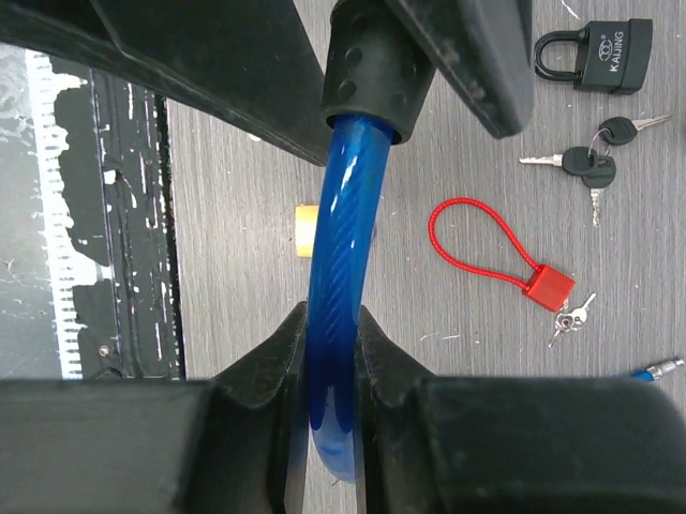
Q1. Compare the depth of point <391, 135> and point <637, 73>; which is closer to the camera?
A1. Point <391, 135>.

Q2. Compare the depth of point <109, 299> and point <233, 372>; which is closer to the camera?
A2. Point <233, 372>.

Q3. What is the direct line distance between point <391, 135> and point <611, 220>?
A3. 37.8 cm.

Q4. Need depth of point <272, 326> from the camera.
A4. 41.5 cm.

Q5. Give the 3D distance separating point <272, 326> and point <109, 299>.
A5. 16.9 cm.

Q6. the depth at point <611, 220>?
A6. 38.0 cm.

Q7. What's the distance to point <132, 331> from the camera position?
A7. 42.6 cm.

